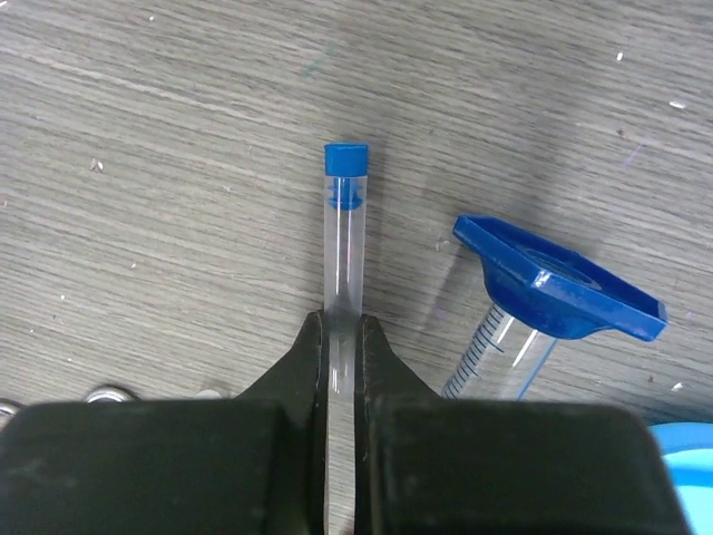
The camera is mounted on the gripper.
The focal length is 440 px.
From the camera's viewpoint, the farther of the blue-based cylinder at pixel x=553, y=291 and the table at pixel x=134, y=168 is the table.
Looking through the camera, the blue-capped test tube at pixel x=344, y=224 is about 13 cm away.
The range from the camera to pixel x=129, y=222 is 15 cm.
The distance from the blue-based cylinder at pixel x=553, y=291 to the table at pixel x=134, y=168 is 13 cm.
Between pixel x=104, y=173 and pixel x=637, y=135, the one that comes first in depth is pixel x=637, y=135.
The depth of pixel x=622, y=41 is 12 cm.
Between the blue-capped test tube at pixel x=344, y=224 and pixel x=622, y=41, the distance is 9 cm.
